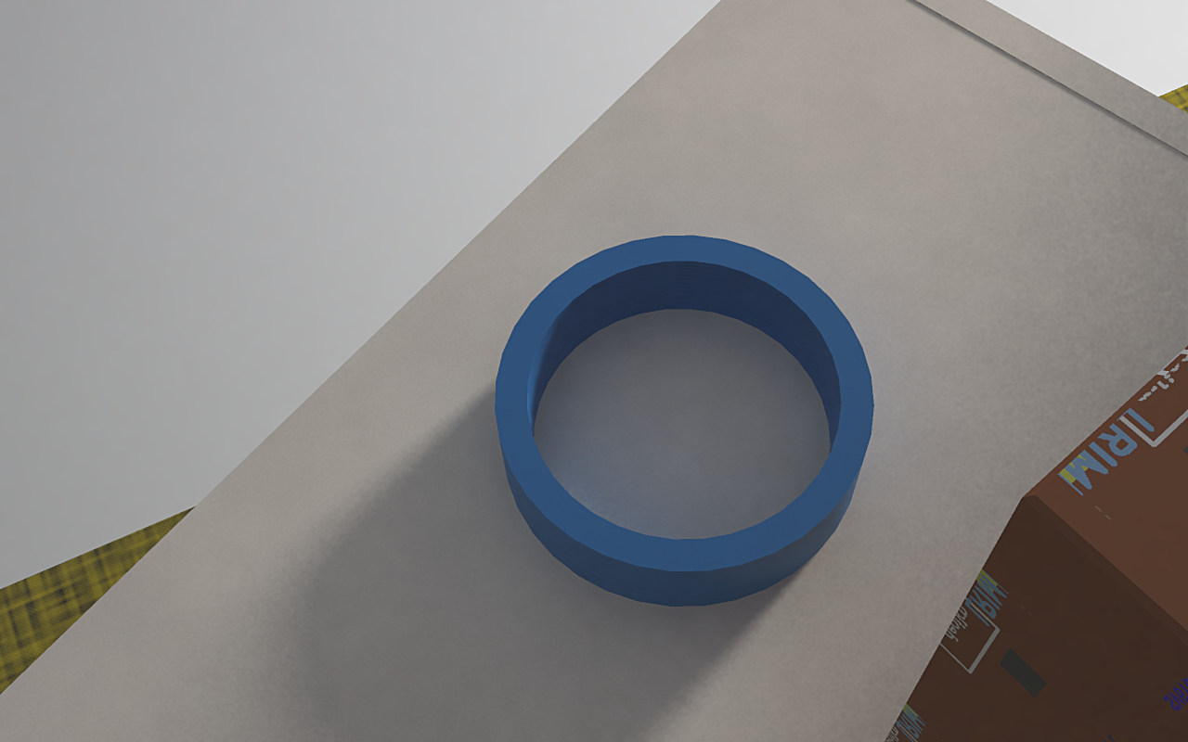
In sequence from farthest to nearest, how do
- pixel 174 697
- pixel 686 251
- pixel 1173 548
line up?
1. pixel 686 251
2. pixel 174 697
3. pixel 1173 548

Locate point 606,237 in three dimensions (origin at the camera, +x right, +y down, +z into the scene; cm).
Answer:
(0.3, -3.7, 40.9)

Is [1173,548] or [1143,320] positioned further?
[1143,320]

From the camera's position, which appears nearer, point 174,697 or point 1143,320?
point 174,697

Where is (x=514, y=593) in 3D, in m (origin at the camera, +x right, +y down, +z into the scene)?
(-0.019, 0.054, 0.361)

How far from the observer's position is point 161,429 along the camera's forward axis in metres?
1.556

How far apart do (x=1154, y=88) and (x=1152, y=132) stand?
56.10 inches

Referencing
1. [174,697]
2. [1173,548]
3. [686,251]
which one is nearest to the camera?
[1173,548]

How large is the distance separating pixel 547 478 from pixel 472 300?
7.2 centimetres

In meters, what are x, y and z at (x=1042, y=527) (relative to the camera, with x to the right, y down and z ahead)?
(0.045, 0.016, 0.149)

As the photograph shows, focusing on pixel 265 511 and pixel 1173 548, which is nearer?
pixel 1173 548

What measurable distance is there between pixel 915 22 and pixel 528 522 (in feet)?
0.644

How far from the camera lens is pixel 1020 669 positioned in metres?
0.175

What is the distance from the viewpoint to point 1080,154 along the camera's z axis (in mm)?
418

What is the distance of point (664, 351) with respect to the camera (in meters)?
0.392

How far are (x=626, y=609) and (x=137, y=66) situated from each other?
1.597m

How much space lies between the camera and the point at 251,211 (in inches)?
66.36

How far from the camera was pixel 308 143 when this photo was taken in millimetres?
1729

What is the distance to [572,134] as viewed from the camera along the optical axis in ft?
5.655

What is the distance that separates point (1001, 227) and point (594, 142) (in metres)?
0.116

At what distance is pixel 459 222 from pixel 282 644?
1.336m

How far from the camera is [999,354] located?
388mm

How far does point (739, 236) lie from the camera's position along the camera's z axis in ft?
1.339
